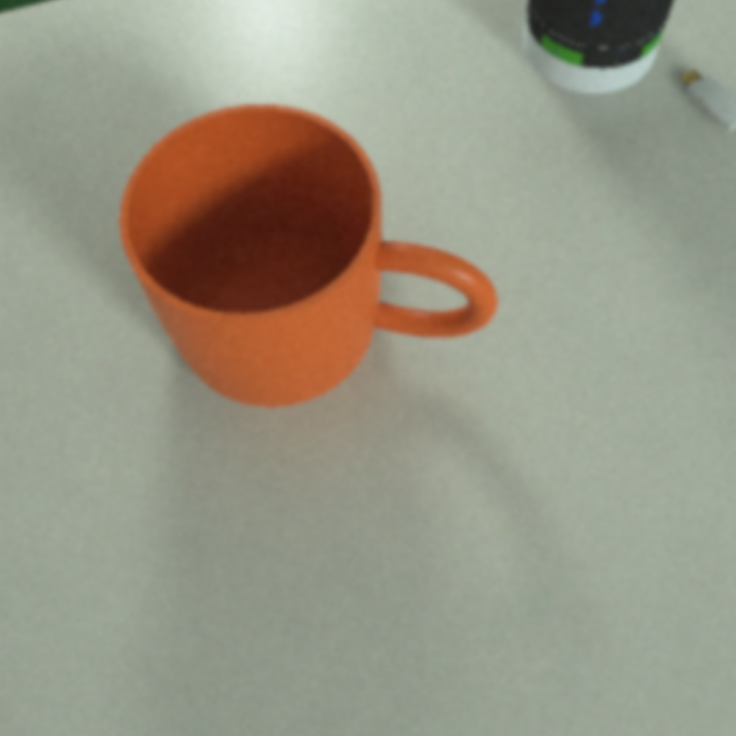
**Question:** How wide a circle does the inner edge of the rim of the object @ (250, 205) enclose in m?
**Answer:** 0.079 metres

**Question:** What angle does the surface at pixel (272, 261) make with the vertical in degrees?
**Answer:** 90 degrees

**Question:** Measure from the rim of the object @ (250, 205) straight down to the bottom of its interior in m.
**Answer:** 0.071 metres

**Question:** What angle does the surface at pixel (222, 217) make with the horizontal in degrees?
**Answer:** 86 degrees

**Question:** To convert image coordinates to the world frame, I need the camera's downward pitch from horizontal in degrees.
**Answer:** 65 degrees

